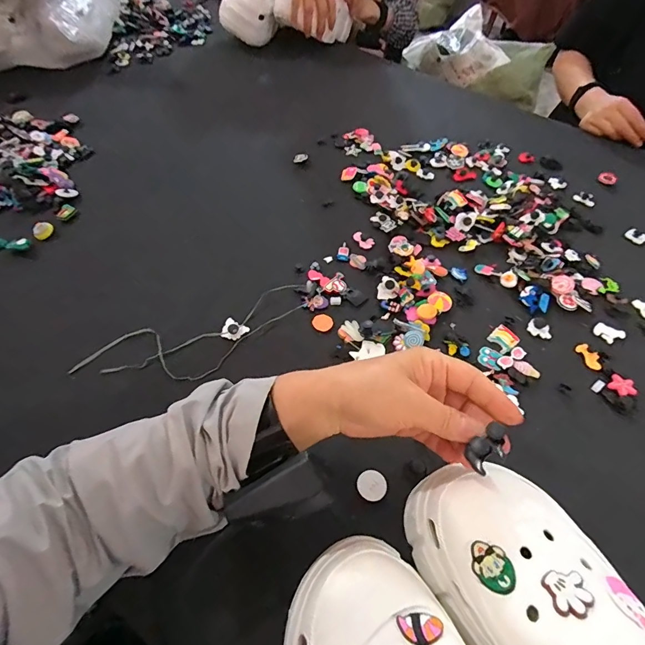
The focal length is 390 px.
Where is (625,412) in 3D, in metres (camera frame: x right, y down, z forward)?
(0.307, 0.091, 0.399)

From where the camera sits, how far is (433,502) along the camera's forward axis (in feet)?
0.900

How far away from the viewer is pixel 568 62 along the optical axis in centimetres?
86.4

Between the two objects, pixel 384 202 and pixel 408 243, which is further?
pixel 384 202

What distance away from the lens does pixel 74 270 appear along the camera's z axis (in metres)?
0.571

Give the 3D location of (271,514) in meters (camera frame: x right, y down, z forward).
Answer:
(-0.033, 0.124, 0.254)

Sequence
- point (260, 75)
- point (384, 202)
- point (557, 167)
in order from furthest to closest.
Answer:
point (260, 75)
point (557, 167)
point (384, 202)

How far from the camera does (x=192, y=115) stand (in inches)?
28.49

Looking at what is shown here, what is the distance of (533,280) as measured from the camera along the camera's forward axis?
487mm

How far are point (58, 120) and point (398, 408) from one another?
0.745m

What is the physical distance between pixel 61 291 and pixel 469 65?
1283 millimetres

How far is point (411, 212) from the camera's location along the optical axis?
541 mm

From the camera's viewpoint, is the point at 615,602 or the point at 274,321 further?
the point at 274,321

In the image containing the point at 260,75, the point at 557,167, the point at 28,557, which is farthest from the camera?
the point at 260,75

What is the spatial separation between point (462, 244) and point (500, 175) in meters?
0.188

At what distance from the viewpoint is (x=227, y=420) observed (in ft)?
0.879

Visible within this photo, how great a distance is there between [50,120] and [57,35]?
0.688ft

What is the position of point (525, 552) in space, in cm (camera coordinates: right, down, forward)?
(12.6, 14.3, 24.5)

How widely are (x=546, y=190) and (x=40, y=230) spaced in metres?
0.706

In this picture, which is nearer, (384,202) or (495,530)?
(495,530)

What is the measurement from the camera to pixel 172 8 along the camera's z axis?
893mm

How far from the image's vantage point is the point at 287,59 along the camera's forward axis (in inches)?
33.45

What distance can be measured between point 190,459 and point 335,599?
0.124 metres
